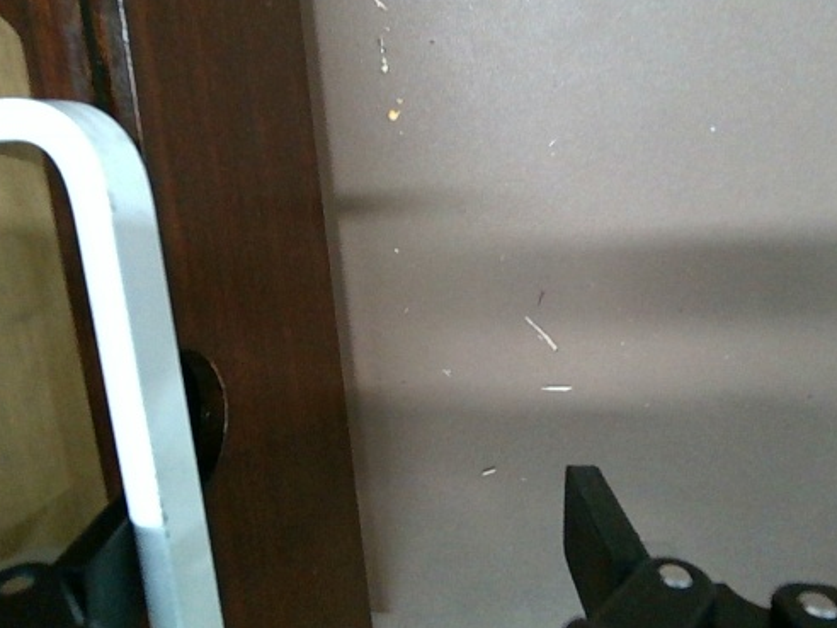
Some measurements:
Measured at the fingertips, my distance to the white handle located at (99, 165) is 0.100 m.
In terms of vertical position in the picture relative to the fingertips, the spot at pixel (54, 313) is further up.
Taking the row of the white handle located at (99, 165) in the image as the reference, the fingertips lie below it.
